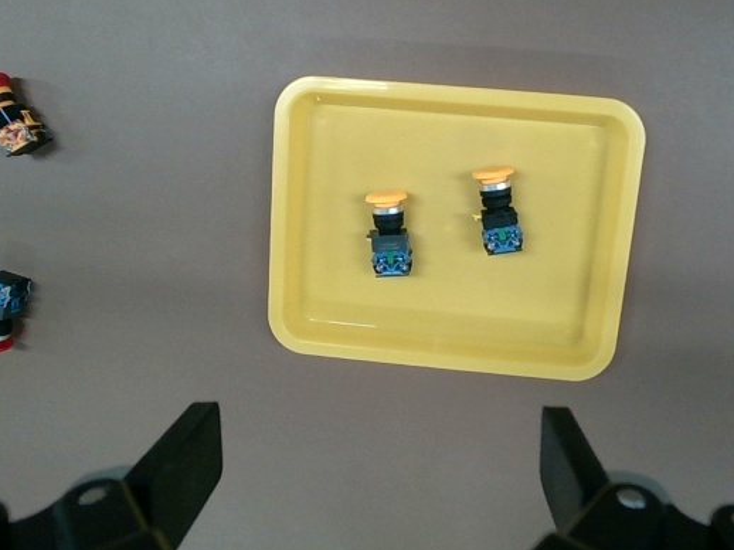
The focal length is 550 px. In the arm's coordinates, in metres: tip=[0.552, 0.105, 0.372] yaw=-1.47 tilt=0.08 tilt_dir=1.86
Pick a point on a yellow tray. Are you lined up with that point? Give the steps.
Yellow tray: pixel (534, 311)
Where the gripper would land: (439, 230)
Offset right in the image ≈ 0.094 m
Offset up in the image ≈ -0.080 m
Image right, in the arm's axes = (cos(yaw), sin(yaw)) = (cos(-1.47), sin(-1.47)) = (0.101, -0.995)
Image up, in the arm's axes = (-sin(yaw), cos(yaw)) = (0.995, 0.101)
Move = offset right * image right + offset up * image up = 0.094 * (0.101, -0.995) + (-0.080) * (0.995, 0.101) = (-0.070, -0.102) m
New position = tip + move = (0.552, 0.105) + (-0.070, -0.102) = (0.482, 0.003) m
Distance to move = sqrt((-0.070)^2 + (-0.102)^2) = 0.124 m
Lined up (within 0.02 m)? 0.124 >= 0.02, so no
